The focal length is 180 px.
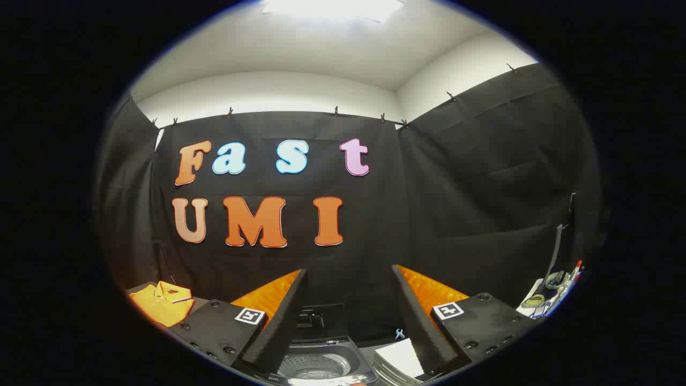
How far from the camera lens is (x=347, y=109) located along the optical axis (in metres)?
1.503

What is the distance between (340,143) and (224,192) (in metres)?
0.819

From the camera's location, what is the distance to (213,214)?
818mm

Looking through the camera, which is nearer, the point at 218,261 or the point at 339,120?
the point at 218,261

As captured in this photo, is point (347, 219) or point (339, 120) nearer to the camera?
point (347, 219)

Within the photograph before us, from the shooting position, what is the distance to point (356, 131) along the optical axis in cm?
117.0

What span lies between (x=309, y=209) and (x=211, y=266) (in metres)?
0.768

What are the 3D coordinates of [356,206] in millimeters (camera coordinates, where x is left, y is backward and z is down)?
(-50, -1036, 40)

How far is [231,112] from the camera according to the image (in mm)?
988

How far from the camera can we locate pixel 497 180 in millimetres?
698

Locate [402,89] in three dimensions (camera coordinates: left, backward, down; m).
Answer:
(-0.707, -1.742, -1.632)

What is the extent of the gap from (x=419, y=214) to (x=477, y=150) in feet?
1.999

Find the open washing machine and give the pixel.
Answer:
(315, 364)

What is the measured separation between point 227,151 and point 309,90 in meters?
1.111

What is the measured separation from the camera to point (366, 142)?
1165 mm

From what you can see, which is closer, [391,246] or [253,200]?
[253,200]

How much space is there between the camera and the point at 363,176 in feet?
3.586

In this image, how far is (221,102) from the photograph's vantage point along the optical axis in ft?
3.316

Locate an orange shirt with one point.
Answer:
[161, 303]
